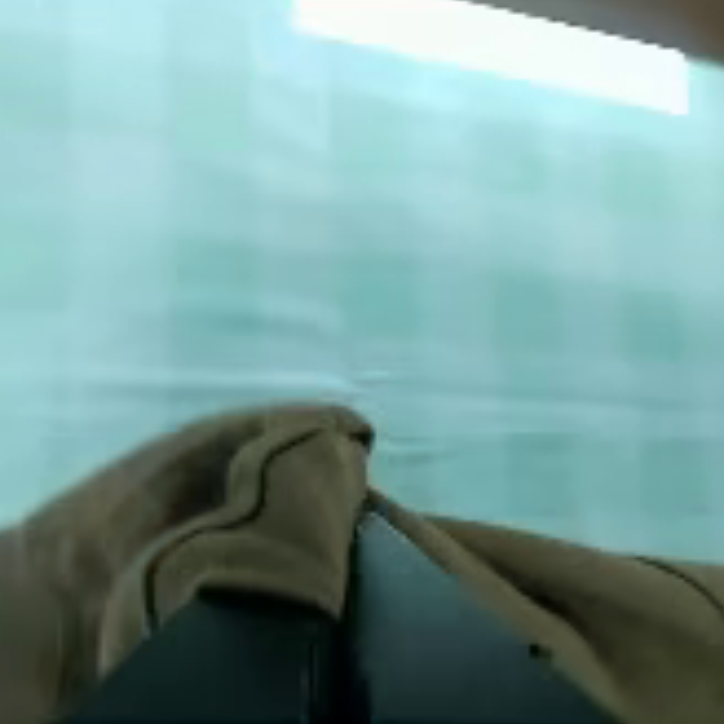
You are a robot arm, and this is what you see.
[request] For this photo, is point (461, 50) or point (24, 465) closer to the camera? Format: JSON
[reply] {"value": "point (24, 465)"}
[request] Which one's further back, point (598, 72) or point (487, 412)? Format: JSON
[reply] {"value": "point (598, 72)"}
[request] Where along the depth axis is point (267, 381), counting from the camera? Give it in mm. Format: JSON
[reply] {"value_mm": 442}
